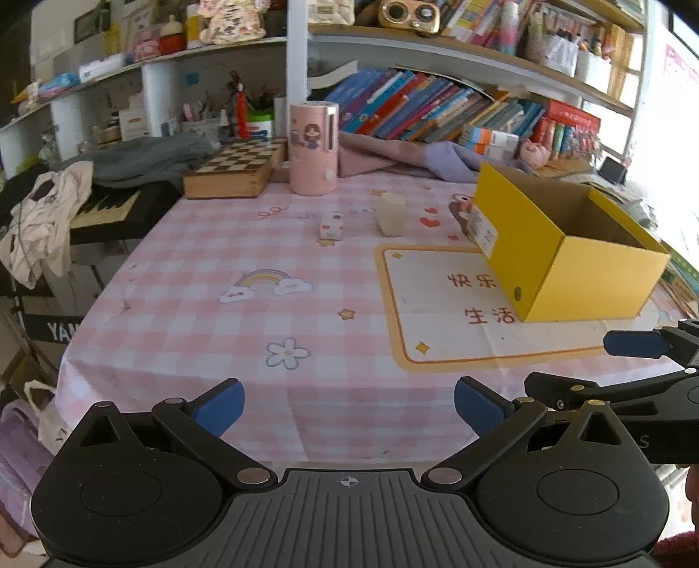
real distance the small patterned box at (331, 226) to the printed label at (482, 231)	0.221 m
the whitish translucent block at (392, 214) range from camera	0.444 m
distance the chessboard case at (233, 171) to pixel (368, 314)	0.389 m
pixel (161, 171) observed depth	0.547 m
estimated 3D distance, pixel (188, 362) to the whitish translucent block at (392, 214)	0.323 m
deeper of the chessboard case at (233, 171) and the printed label at (482, 231)	the chessboard case
